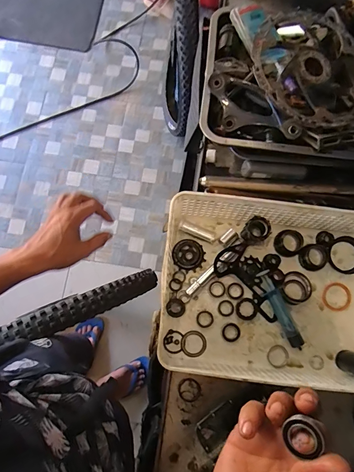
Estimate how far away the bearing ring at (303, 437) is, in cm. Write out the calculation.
Edges: (302, 414), (302, 460)
True size ≈ 3.3 cm
Apparent size = 460 − 414 = 46 px
Focal length ≈ 340 px
Distance from the camera = focal length × true size ÷ apparent size = 340 × 3.3 ÷ 46 = 24.4 cm
